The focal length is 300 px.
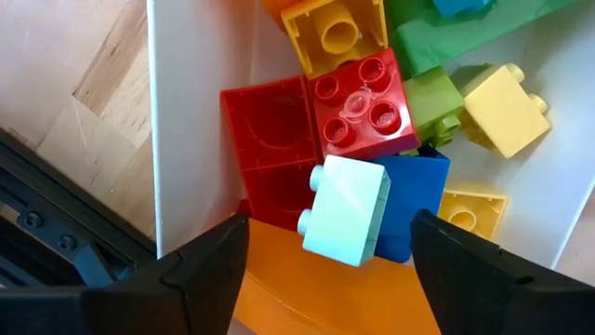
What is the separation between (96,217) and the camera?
0.171 m

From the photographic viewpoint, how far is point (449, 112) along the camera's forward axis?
110 mm

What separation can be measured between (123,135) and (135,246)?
0.211 ft

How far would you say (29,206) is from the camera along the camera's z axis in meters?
0.155

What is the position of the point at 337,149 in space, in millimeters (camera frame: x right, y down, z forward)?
(13, -7, 103)

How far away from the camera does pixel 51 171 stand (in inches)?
6.68

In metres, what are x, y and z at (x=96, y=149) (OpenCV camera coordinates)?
(-0.116, -0.012, 0.169)

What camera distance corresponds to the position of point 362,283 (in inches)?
4.69

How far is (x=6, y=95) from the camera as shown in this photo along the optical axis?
0.533 feet

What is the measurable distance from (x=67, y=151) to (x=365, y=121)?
17.0 cm

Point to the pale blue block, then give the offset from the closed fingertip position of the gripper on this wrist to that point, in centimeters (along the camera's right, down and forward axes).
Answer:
(346, 211), offset (0.4, -0.6, -1.7)

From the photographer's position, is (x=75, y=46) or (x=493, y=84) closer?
(x=493, y=84)

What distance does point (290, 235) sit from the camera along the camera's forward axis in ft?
0.406

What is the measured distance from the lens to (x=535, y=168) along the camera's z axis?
0.396 feet

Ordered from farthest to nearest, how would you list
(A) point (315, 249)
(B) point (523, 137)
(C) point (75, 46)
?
1. (C) point (75, 46)
2. (B) point (523, 137)
3. (A) point (315, 249)

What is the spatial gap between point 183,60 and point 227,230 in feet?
0.161

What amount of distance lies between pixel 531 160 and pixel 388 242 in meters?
0.068

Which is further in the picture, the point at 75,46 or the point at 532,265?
the point at 75,46
